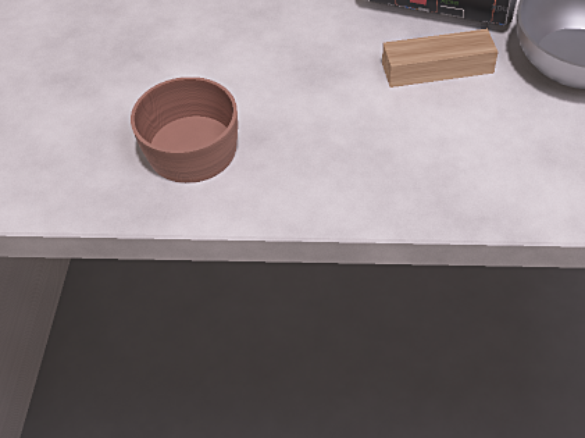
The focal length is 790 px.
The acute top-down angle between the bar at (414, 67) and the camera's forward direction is 85°.
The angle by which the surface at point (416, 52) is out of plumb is 90°.
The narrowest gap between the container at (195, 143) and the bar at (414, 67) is 128 millimeters.
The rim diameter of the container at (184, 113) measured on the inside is 70 millimeters.
